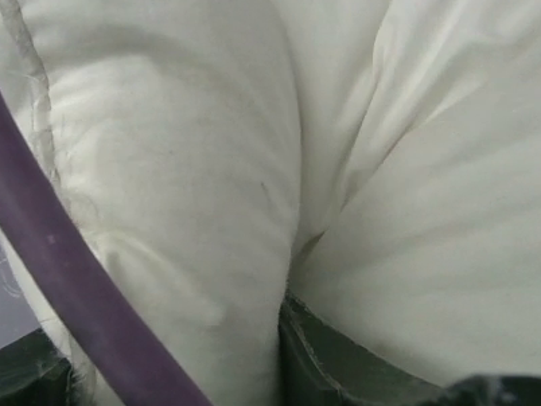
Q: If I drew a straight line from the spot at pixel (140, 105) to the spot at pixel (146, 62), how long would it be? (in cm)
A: 0.9
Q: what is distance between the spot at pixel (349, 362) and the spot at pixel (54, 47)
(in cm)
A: 7.5
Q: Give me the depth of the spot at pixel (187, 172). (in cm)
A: 9.1
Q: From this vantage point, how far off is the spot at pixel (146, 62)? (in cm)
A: 9.4
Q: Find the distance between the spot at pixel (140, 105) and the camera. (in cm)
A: 9.1
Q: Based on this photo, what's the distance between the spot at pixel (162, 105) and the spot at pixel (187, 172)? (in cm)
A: 1.3
